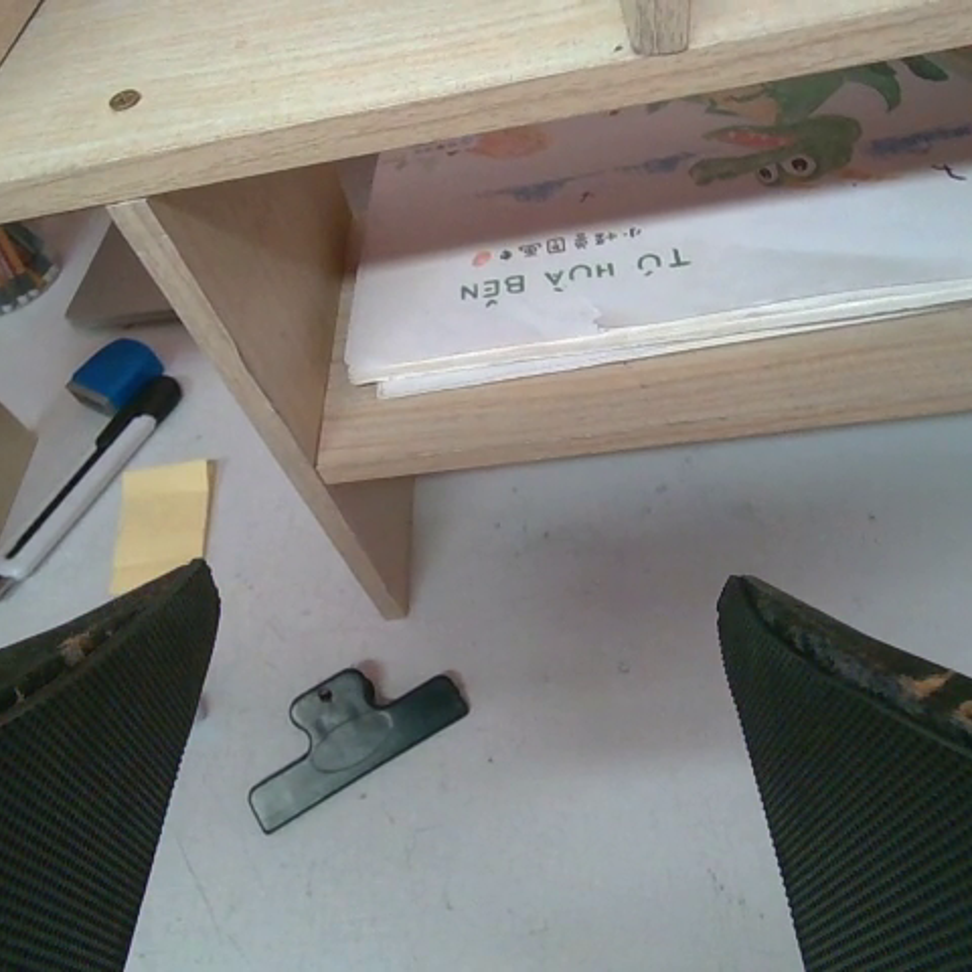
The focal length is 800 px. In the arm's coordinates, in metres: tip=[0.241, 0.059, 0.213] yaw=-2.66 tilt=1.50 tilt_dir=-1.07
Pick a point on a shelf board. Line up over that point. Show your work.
Shelf board: pixel (250, 86)
Where the gripper would land: (576, 842)
Gap right in the image ≈ -0.048 m
Gap up in the image ≈ 0.121 m
Image right, in the arm's axes = (cos(yaw), sin(yaw)) = (cos(-2.66), sin(-2.66)) = (-0.886, -0.463)
Image up, in the arm's axes = (-sin(yaw), cos(yaw)) = (0.463, -0.886)
Move = gap right × image right + gap up × image up = -0.048 × (-0.886, -0.463) + 0.121 × (0.463, -0.886) = (0.099, -0.085) m
New position = tip + move = (0.241, 0.059) + (0.099, -0.085) = (0.340, -0.026) m
Distance to move = √(0.099² + (-0.085)²) = 0.130 m
Lined up before moving (within 0.02 m)? 0.130 ≥ 0.02, so no
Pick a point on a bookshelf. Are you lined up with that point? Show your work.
Bookshelf: pixel (215, 177)
Where the gripper would land: (576, 842)
Gap right in the image ≈ -0.057 m
Gap up in the image ≈ 0.099 m
Image right, in the arm's axes = (cos(yaw), sin(yaw)) = (cos(-2.66), sin(-2.66)) = (-0.886, -0.463)
Image up, in the arm's axes = (-sin(yaw), cos(yaw)) = (0.463, -0.886)
Move = gap right × image right + gap up × image up = -0.057 × (-0.886, -0.463) + 0.099 × (0.463, -0.886) = (0.096, -0.061) m
New position = tip + move = (0.241, 0.059) + (0.096, -0.061) = (0.337, -0.002) m
Distance to move = √(0.096² + (-0.061)²) = 0.114 m
Lined up (within 0.02 m)? 0.114 ≥ 0.02, so no
